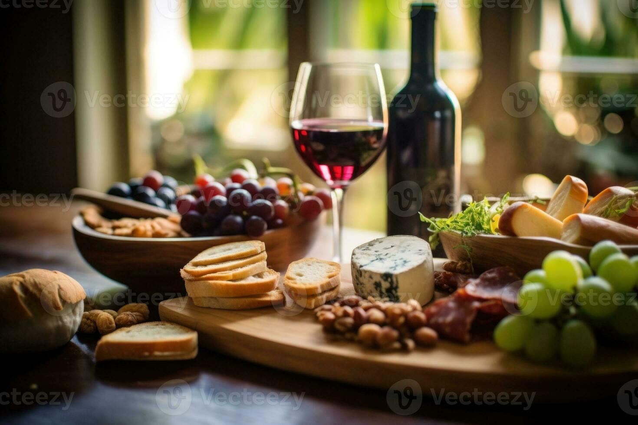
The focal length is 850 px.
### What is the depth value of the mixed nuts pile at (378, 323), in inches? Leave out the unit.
29.2

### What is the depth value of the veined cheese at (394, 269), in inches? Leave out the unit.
31.5

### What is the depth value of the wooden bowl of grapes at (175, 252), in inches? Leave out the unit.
35.8

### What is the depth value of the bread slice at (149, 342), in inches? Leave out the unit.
29.5

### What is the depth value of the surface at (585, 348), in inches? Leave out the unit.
26.6

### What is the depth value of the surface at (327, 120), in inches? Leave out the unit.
38.2

